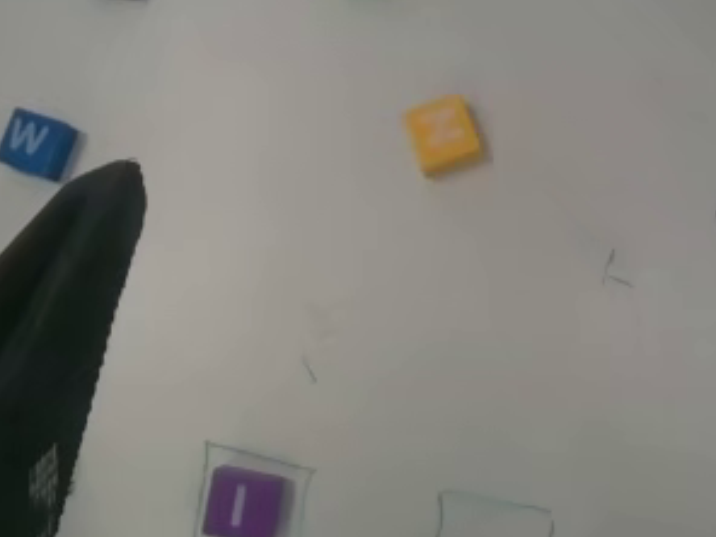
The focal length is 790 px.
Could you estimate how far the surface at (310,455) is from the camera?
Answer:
0.366 m.
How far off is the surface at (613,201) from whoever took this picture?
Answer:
0.362 m.
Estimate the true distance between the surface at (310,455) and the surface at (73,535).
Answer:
0.119 m.
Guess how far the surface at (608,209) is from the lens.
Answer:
0.362 m.
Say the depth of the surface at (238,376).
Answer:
0.375 m.
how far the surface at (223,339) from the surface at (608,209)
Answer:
0.191 m.
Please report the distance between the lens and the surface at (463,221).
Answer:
0.371 m.
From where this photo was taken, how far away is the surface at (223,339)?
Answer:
0.379 m.
